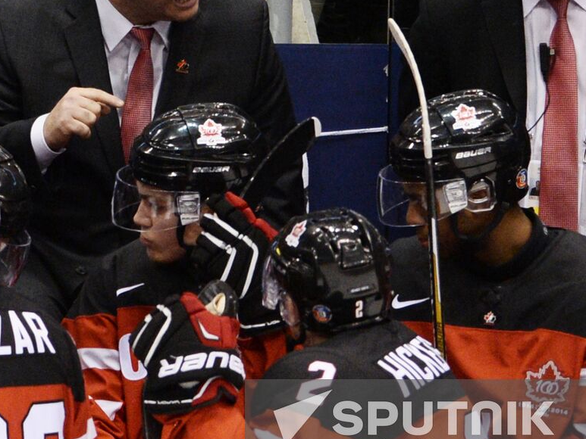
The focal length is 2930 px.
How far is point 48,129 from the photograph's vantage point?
734 centimetres

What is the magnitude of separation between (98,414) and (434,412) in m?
1.60

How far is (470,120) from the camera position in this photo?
7.01m

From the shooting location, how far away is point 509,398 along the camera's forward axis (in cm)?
682

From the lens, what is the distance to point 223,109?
281 inches

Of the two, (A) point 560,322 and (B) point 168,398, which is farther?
(A) point 560,322

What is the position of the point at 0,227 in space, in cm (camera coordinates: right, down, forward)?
(-58, 2, 583)

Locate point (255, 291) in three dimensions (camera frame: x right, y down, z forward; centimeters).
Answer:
(-9, 17, 679)

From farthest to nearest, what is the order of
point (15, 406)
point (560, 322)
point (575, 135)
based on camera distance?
point (575, 135) > point (560, 322) > point (15, 406)

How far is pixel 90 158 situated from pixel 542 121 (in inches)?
53.6

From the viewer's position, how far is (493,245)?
6.91 metres

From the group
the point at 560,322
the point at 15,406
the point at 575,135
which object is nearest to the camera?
the point at 15,406

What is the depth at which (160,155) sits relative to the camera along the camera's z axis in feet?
22.5

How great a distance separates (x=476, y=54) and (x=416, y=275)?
1509mm

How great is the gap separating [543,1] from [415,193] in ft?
5.44

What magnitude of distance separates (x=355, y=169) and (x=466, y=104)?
206 centimetres

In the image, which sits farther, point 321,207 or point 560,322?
point 321,207

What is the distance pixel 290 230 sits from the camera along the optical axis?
231 inches

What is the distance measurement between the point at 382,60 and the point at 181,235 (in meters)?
2.39

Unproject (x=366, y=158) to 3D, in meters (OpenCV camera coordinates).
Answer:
(0.23, -0.19, 9.17)

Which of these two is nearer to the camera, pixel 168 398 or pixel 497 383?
pixel 168 398

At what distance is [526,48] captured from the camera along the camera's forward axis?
841 cm

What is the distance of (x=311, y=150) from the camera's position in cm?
914
